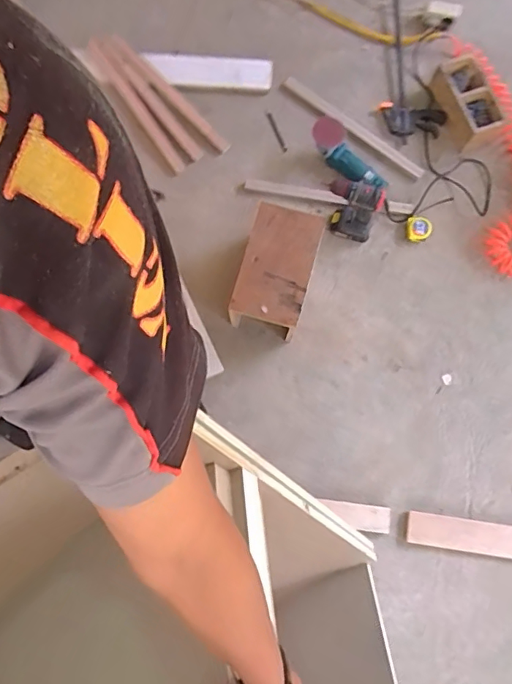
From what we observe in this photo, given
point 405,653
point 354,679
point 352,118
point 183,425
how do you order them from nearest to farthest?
point 183,425 → point 354,679 → point 405,653 → point 352,118

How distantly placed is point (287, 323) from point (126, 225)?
115.3cm

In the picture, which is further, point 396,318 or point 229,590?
point 396,318

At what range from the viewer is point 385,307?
1.55 metres

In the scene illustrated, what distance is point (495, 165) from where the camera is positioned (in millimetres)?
1682

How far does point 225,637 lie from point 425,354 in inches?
49.29

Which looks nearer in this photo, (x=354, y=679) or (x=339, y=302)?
(x=354, y=679)

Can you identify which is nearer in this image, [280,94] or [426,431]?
[426,431]

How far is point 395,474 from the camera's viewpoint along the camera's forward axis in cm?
145.1

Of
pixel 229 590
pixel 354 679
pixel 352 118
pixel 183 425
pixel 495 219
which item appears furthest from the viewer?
pixel 352 118

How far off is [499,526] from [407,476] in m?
0.29

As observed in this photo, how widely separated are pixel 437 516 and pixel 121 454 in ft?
4.55

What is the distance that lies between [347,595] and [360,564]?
0.08 m

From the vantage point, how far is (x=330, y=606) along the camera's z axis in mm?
1081

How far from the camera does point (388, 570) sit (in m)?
1.40

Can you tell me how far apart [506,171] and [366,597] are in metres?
1.40

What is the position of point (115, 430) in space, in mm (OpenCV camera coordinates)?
(-60, 38, 216)

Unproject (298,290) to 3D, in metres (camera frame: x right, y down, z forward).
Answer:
(0.111, -0.136, 1.325)

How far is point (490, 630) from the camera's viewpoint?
1.39 m

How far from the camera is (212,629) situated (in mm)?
376

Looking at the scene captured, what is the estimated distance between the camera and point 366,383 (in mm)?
1509

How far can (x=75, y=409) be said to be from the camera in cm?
20.2

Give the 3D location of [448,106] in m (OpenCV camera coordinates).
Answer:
(0.641, -0.783, 1.669)
